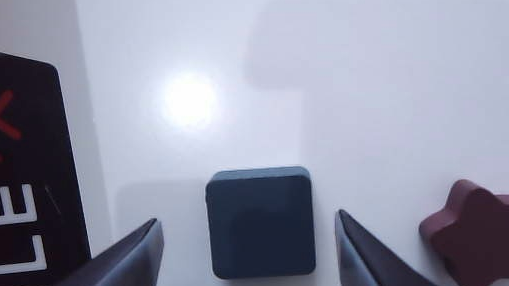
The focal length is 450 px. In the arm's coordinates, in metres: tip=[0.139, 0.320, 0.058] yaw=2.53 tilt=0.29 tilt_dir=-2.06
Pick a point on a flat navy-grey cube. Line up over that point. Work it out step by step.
Flat navy-grey cube: at (260, 223)
Where the gripper would land: (247, 227)
Gap right in the image ~ 0.005 m
Gap up in the image ~ 0.002 m
Image right, in the arm's axes = (cos(yaw), sin(yaw)) = (cos(2.53), sin(2.53)) = (-0.819, 0.574)
Image up, in the arm's axes = (-sin(yaw), cos(yaw)) = (-0.574, -0.819)
Move = gap right * image right + gap up * image up = 0.005 * (-0.819, 0.574) + 0.002 * (-0.574, -0.819) = (-0.005, 0.001) m
Target = tip + move = (0.139, 0.320) + (-0.005, 0.001) = (0.134, 0.321) m
Length of the move = sqrt((-0.005)**2 + 0.001**2) = 0.005 m
Lined up before the move (within 0.02 m)? 0.005 < 0.02, so yes
